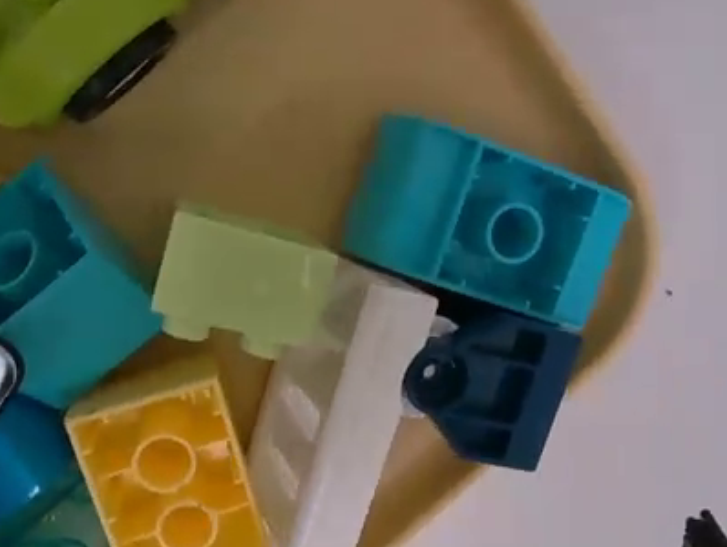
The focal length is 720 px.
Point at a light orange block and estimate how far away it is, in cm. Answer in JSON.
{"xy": [152, 436], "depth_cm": 14.9}
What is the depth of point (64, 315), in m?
0.139
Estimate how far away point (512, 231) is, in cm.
16.0
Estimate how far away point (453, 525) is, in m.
0.195
